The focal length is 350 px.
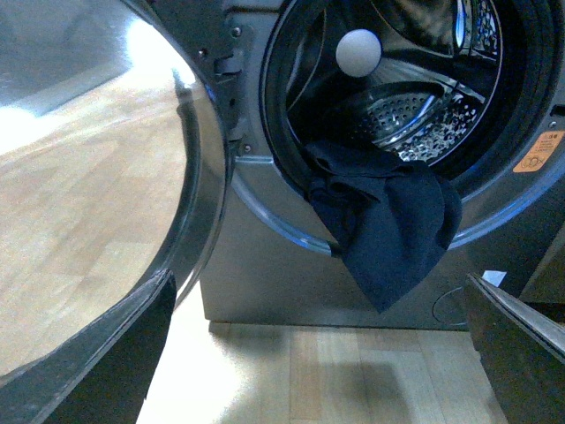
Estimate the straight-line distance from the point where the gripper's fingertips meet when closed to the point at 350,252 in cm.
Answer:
41.0

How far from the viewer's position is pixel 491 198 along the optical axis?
527 mm

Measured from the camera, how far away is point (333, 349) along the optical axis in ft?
2.24

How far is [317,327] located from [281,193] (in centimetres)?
33.3

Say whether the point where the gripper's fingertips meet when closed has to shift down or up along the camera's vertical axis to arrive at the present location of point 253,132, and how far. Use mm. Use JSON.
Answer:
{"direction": "up", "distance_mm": 131}

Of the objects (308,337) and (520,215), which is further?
(308,337)

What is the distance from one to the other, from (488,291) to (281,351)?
0.64m

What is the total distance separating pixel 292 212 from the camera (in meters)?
0.54

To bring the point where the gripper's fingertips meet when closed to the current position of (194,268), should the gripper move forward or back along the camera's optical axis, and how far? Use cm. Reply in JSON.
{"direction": "forward", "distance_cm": 30.7}

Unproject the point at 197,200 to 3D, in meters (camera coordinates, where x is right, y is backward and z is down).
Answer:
(-0.098, -0.406, -0.020)

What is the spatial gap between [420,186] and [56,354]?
512 millimetres

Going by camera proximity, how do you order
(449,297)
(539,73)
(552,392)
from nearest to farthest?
(552,392)
(539,73)
(449,297)

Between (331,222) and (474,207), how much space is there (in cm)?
22.3

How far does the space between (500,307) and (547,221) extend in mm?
577

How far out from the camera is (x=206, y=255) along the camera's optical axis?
1.386 feet

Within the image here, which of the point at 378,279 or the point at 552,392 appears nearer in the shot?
the point at 552,392

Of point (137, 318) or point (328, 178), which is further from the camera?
point (328, 178)

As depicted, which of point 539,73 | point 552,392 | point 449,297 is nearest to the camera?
point 552,392

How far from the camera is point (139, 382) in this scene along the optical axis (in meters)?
0.08

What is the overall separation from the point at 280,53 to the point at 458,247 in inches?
16.06

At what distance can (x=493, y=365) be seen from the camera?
0.281 ft

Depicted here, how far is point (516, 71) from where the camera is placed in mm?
466

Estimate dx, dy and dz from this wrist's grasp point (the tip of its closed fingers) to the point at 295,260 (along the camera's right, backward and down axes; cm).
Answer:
(1.1, -48.3, 5.2)

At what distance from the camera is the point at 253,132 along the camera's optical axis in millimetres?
466

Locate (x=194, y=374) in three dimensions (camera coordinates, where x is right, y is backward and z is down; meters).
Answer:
(-0.158, -0.631, 0.282)

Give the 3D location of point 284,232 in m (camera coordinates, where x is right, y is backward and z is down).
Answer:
(0.004, -0.552, 0.024)

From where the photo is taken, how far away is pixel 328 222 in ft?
1.71
